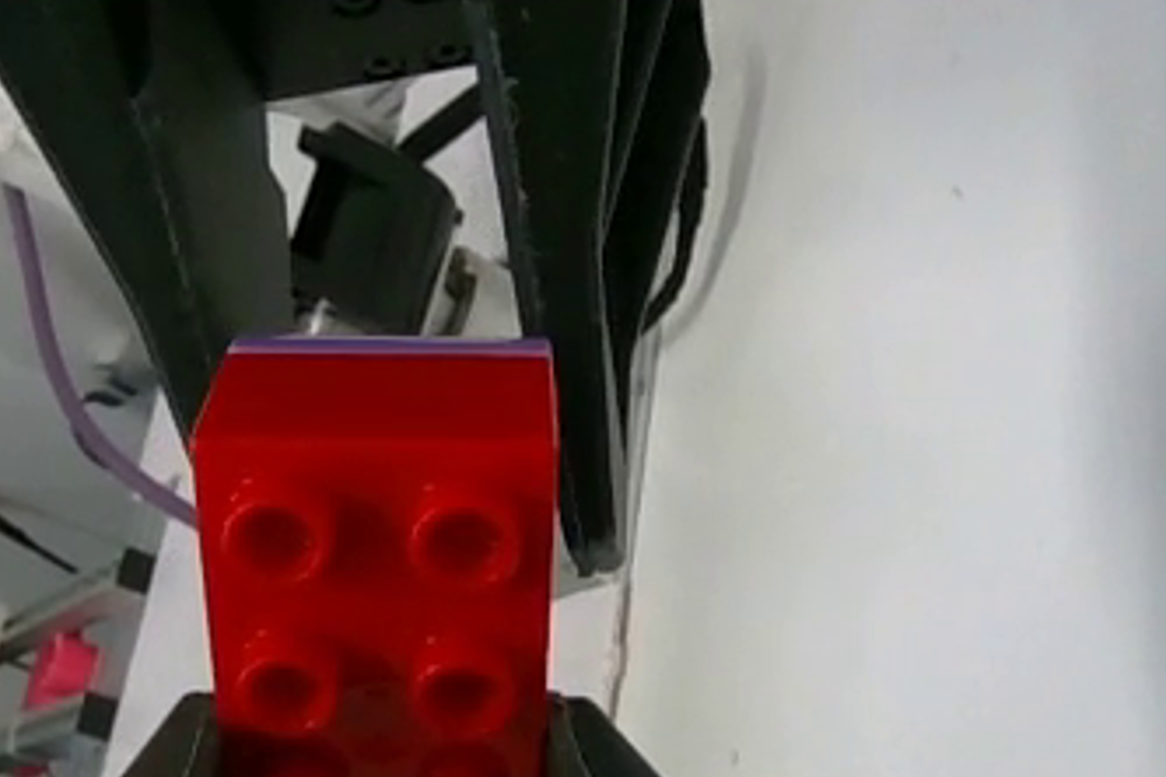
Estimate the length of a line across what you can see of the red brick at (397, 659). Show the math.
Real size ≈ 3.1 cm
Edge pixels: (211, 659), (544, 659)
Apparent size = 544 − 211 = 333 px
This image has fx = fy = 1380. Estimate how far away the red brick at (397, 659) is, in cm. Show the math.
Distance = focal length × real size / apparent size = 1380 × 3.1 / 333 = 12.8 cm
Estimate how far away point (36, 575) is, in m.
2.076
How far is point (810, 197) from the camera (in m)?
0.525
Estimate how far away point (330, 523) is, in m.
0.121
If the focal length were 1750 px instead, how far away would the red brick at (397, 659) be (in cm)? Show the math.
Distance = focal length × real size / apparent size = 1750 × 3.1 / 333 = 16.3 cm
